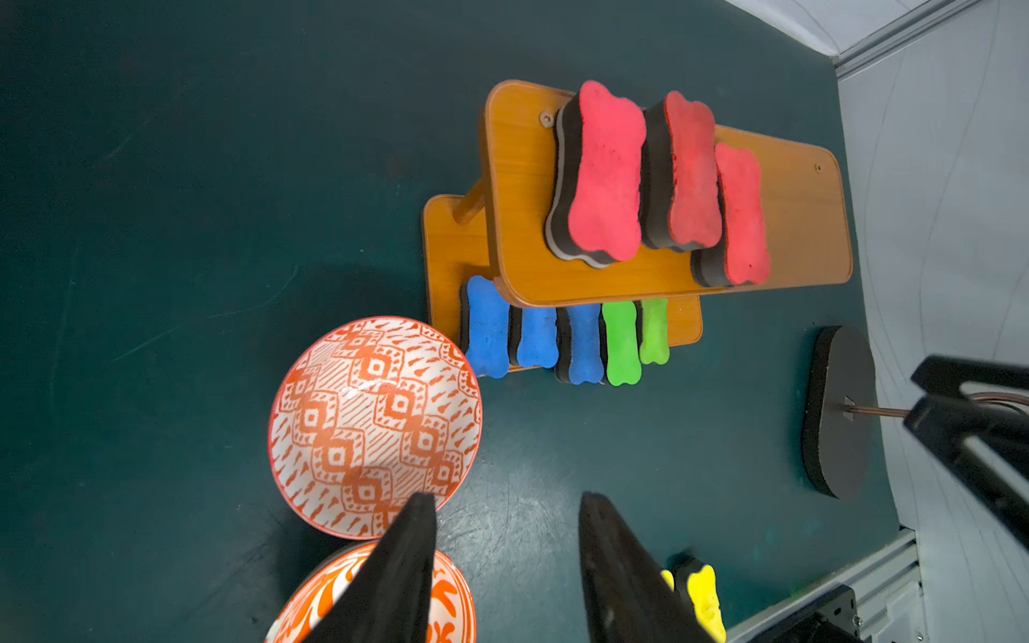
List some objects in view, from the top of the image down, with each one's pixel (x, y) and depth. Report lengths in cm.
- red sponge eraser: [680, 211], 16.5 cm
- red sponge eraser: [593, 218], 14.7 cm
- red sponge eraser: [742, 257], 18.1 cm
- blue sponge eraser: [485, 313], 26.4 cm
- blue sponge eraser: [532, 342], 27.5 cm
- green sponge eraser: [654, 345], 32.7 cm
- green sponge eraser: [620, 354], 31.1 cm
- blue sponge eraser: [580, 361], 29.1 cm
- orange patterned bowl: [378, 412], 24.5 cm
- orange patterned bowl: [452, 619], 21.2 cm

